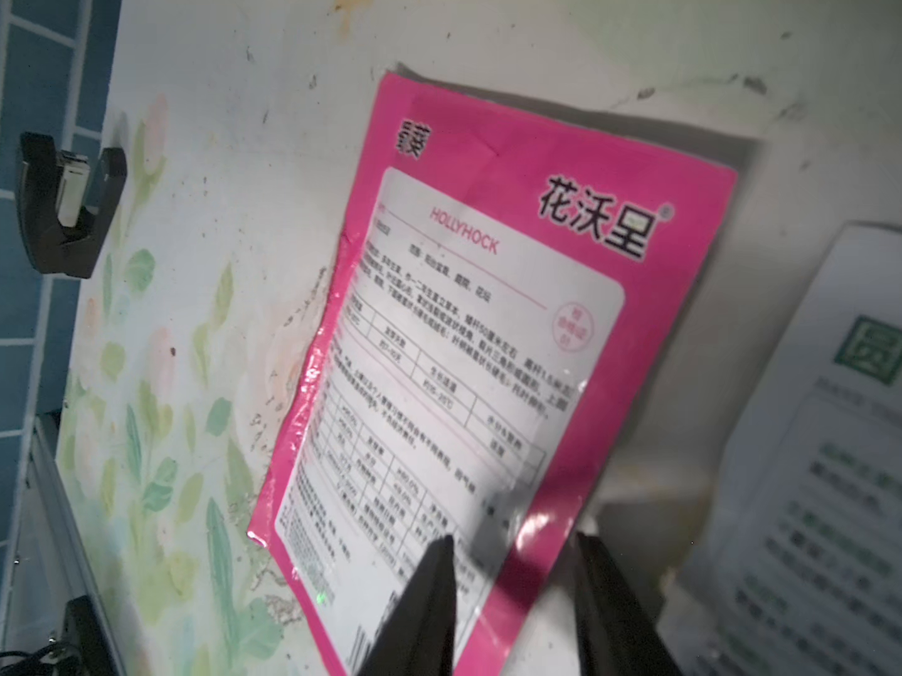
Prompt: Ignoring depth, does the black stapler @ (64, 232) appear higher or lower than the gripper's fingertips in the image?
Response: higher

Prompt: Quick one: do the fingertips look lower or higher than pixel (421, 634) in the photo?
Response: higher

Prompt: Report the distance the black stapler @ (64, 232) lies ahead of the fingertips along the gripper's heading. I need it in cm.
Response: 21.6 cm

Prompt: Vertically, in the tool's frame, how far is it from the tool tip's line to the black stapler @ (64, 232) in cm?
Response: up 0.5 cm

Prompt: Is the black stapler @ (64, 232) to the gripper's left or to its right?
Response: left

